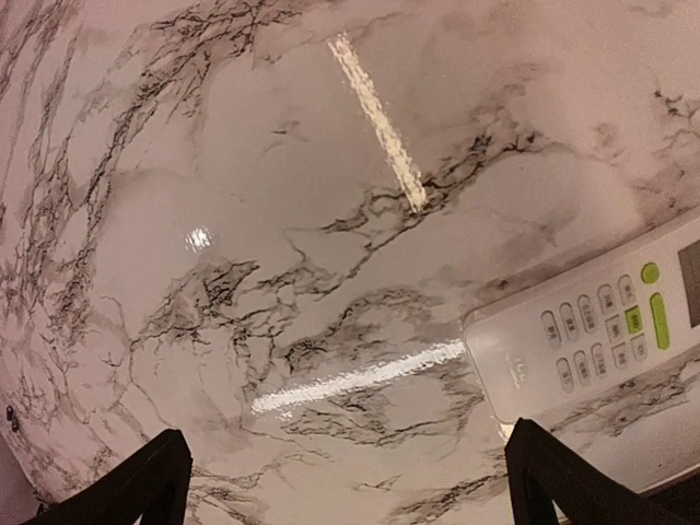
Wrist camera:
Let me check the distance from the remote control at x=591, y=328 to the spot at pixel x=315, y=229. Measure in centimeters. Around 12.7 centimeters
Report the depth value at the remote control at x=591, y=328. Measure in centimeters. Around 12.7 centimeters
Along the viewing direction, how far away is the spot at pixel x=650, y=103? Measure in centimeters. Around 11.1 centimeters
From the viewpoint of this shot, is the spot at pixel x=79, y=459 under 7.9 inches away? No
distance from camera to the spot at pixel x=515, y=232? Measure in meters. Around 0.144 meters
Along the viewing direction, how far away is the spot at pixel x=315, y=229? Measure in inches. Around 6.7 inches
